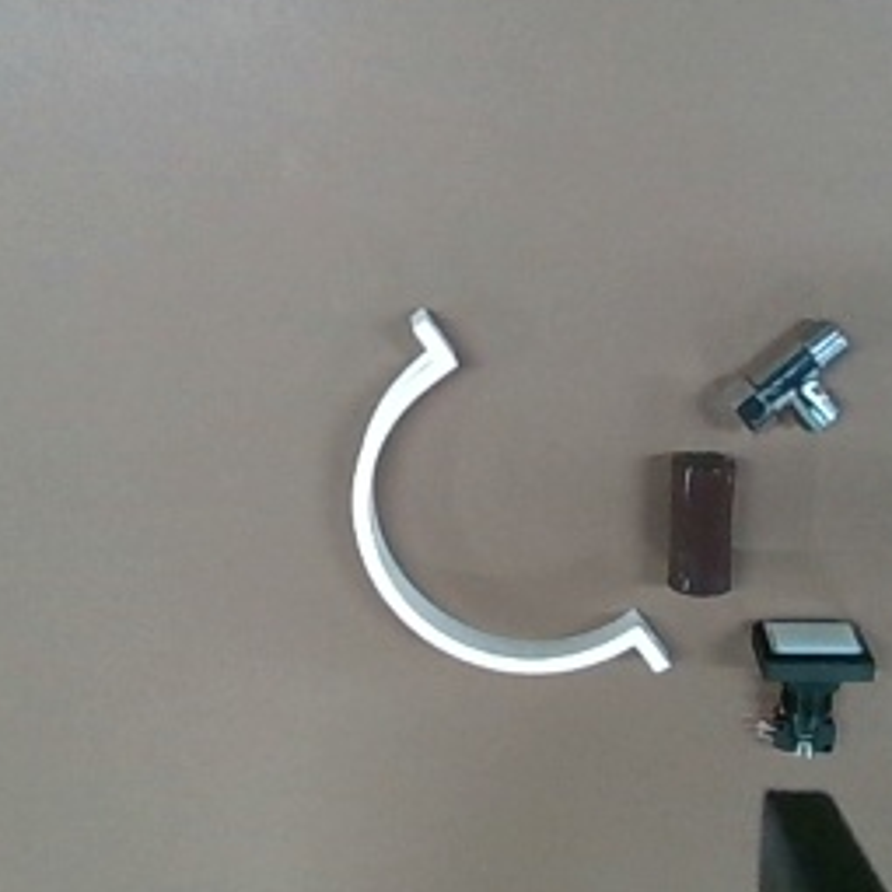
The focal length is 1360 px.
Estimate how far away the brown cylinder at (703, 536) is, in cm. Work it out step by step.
Real span ~ 6.5 cm
Edge pixels: (703, 452), (703, 596)
Apparent span = 596 - 452 = 144 px
Depth = focal length * real span / apparent span = 1360 * 6.5 / 144 = 61.4 cm
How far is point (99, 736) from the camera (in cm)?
66.8
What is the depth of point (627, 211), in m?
0.611
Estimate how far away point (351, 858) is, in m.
0.676
